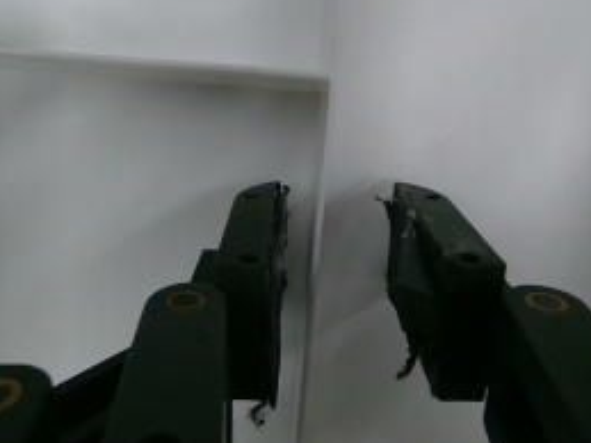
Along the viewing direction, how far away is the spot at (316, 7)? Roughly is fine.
about 0.11 meters
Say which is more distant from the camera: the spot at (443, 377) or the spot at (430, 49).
the spot at (430, 49)
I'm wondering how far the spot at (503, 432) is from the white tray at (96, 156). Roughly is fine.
about 0.10 meters
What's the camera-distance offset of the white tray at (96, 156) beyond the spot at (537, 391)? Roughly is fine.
about 0.05 meters
